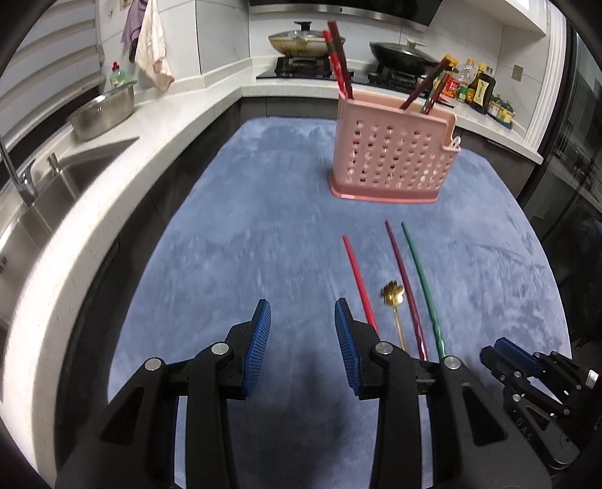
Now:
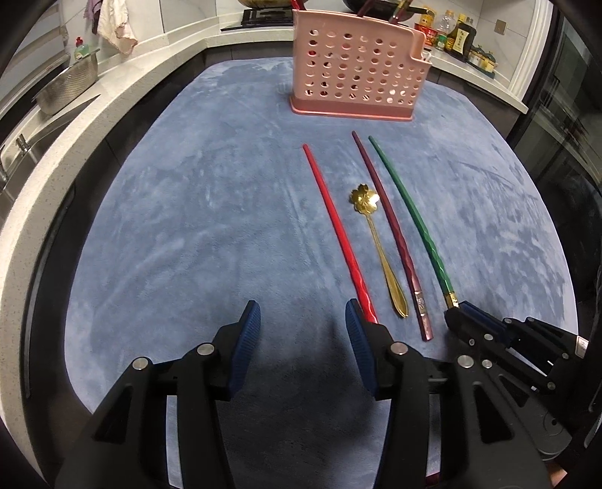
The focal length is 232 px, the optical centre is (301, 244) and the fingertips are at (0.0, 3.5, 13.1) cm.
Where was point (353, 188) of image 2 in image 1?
[384, 284]
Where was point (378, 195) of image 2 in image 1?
[404, 288]
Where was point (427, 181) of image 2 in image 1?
[446, 270]
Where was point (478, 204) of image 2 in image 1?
[487, 287]
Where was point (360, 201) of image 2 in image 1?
[389, 296]
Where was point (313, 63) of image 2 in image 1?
[355, 152]
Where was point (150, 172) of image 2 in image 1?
[199, 243]
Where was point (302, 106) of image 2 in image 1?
[342, 190]
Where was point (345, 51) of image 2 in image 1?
[385, 143]
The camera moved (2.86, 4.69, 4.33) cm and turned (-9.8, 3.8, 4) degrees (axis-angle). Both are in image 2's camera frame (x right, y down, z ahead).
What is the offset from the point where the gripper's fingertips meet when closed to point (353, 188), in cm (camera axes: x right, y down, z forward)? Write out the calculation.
Same point in image 1: (384, 284)
Lens distortion: too large to triangulate
Estimated depth ≈ 21.4 cm
Right of the camera ≈ 5.0 cm
Down from the camera ≈ -5.3 cm
Offset = (right, down, depth) - fingertips = (5.0, -5.3, 21.4) - (0.0, 3.5, 13.1) = (5.0, -8.8, 8.3) cm
Between the fingers? no
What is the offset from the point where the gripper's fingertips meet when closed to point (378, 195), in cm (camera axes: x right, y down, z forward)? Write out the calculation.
Same point in image 1: (404, 288)
Lens distortion: too large to triangulate
Estimated depth ≈ 20.1 cm
Right of the camera ≈ 7.0 cm
Down from the camera ≈ -4.5 cm
Offset = (right, down, depth) - fingertips = (7.0, -4.5, 20.1) - (0.0, 3.5, 13.1) = (7.0, -8.0, 7.0) cm
Between the fingers? no
